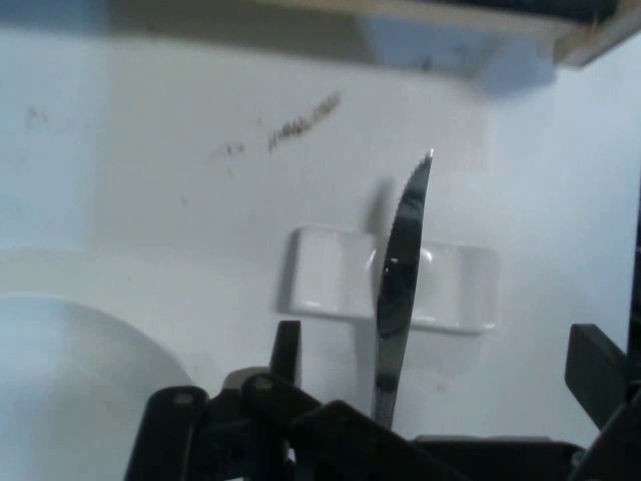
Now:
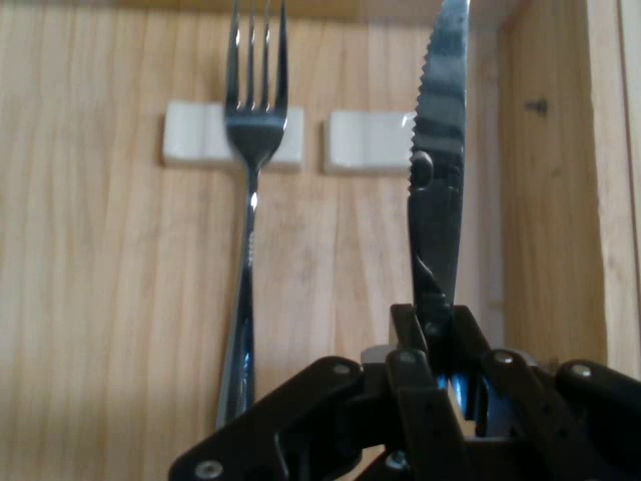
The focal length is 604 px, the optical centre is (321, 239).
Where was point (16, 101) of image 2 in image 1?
out of view
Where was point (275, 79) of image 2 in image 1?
out of view
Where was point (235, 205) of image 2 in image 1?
out of view
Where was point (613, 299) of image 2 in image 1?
out of view
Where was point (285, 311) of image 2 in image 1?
out of view
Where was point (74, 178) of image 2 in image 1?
out of view
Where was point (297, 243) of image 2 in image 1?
out of view
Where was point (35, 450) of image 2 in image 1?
out of view
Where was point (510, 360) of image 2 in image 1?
on the gripper
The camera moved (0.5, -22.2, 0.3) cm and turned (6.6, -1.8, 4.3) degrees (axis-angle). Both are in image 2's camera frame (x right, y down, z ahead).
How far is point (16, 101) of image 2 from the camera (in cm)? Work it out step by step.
Match in image 1: out of view, so can't triangulate
Depth by eye ≈ 34.0 cm
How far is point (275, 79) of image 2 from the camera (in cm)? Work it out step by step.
Match in image 1: out of view, so can't triangulate
Depth by eye ≈ 33.3 cm
